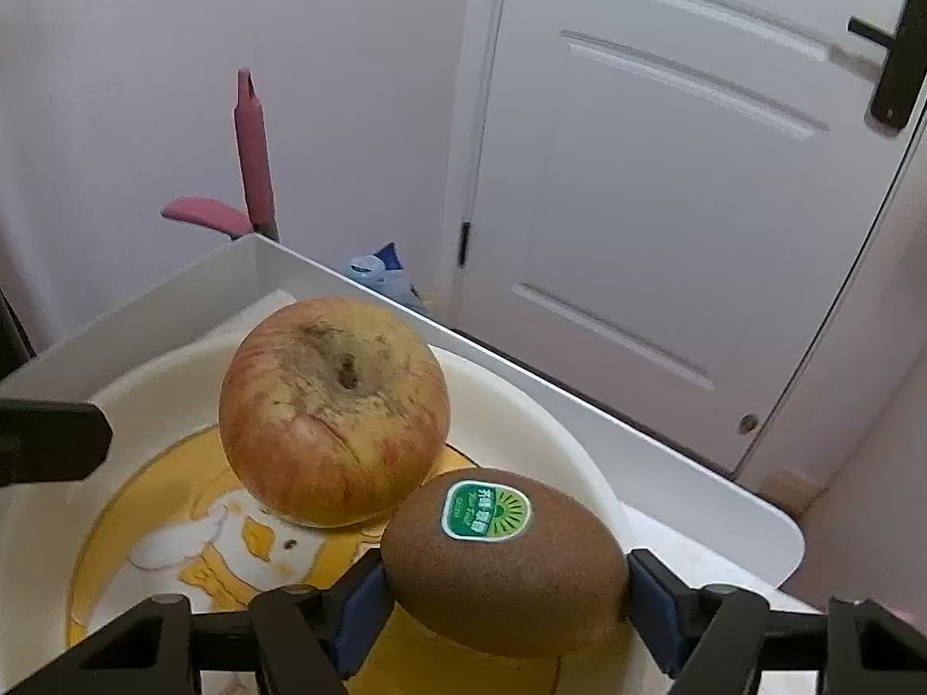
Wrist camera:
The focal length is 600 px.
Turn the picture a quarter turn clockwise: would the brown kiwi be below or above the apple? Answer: below
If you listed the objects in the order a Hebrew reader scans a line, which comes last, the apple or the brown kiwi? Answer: the apple
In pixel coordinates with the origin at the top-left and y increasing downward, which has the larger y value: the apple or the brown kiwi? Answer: the brown kiwi
